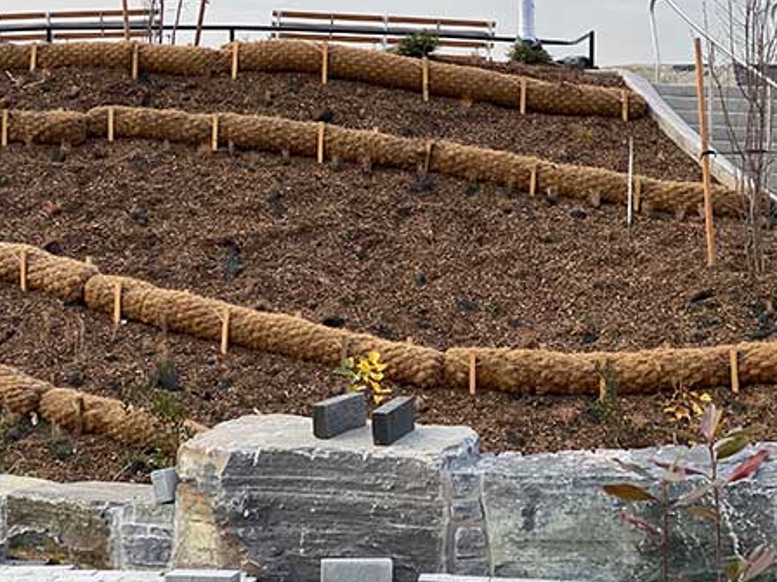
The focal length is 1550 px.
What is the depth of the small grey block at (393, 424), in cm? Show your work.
Edges: (394, 397), (394, 443)
True size: about 23.8 cm
Size in the image = 443 - 397 = 46 px
Distance = focal length * true size / size in the image = 1550 * 23.8 / 46 = 802.0 cm
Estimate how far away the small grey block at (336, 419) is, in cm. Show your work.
Edges: (312, 423), (367, 407)
True size: about 30.5 cm
Size in the image = sqrt((367 - 312)^2 + (423 - 407)^2) = 57 px
Distance = focal length * true size / size in the image = 1550 * 30.5 / 57 = 829.4 cm
